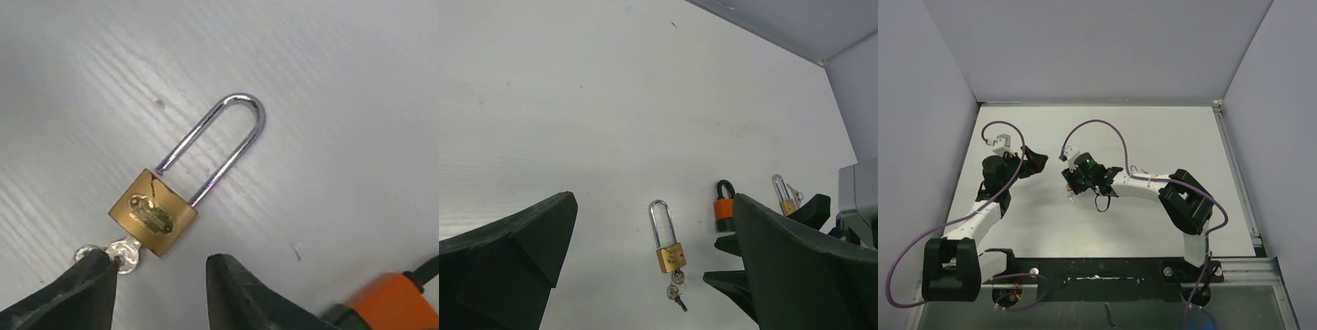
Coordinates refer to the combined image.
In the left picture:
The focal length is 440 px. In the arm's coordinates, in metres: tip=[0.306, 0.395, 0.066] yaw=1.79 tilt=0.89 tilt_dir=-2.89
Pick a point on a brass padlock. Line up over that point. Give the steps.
Brass padlock: at (153, 214)
Where the gripper would land: (165, 250)
Error right in the picture ~ -0.005 m
Error up in the picture ~ 0.014 m
Picture right, in the arm's axes = (cos(yaw), sin(yaw)) = (cos(1.79), sin(1.79)) = (-0.217, 0.976)
Picture up, in the arm's axes = (-sin(yaw), cos(yaw)) = (-0.976, -0.217)
Move = error right * picture right + error up * picture up = -0.005 * (-0.217, 0.976) + 0.014 * (-0.976, -0.217) = (-0.013, -0.008) m
Target = tip + move = (0.306, 0.395) + (-0.013, -0.008) = (0.293, 0.387) m
Distance to move = sqrt((-0.013)**2 + (-0.008)**2) = 0.015 m
Lined up already (within 0.02 m)? 0.015 < 0.02, so yes
